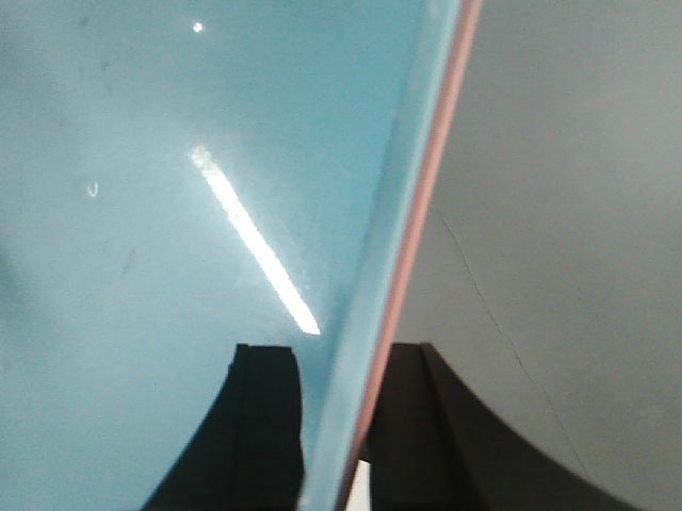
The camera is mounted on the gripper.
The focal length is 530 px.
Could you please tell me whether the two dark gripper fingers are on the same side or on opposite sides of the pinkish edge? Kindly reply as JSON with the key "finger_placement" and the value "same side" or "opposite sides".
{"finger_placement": "opposite sides"}
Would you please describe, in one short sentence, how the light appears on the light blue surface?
The light blue surface shows a bright white streak and small bright spots of reflected light.
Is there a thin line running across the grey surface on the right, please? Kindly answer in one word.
Yes
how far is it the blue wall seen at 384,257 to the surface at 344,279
0.024 metres
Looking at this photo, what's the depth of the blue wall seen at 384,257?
0.178 metres
